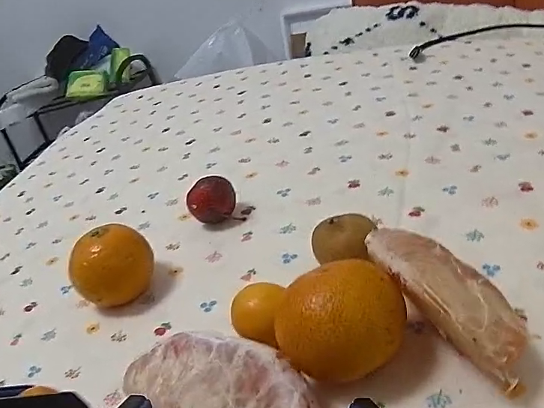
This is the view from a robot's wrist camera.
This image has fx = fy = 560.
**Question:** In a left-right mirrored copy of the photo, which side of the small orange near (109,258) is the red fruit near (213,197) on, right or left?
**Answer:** Left.

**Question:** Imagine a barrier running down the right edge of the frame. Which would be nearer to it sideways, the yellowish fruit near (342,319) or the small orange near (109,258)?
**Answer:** The yellowish fruit.

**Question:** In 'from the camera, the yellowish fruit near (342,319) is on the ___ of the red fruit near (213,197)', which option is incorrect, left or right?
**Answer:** Left.

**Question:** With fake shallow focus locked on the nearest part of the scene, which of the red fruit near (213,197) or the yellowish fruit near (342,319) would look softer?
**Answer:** The red fruit.

